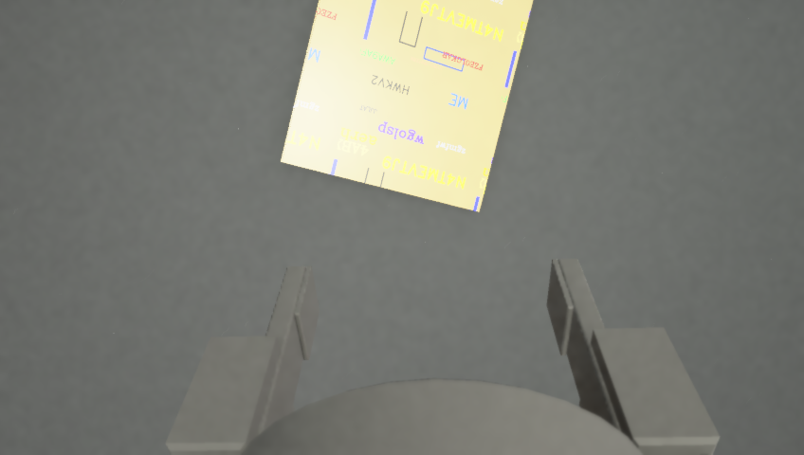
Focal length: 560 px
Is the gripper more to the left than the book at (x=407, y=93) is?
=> No.
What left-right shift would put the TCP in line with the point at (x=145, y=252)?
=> 18.8 centimetres to the left.
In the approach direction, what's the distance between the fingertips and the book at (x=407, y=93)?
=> Approximately 27.0 centimetres.
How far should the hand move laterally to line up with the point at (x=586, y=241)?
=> 14.6 centimetres to the right.
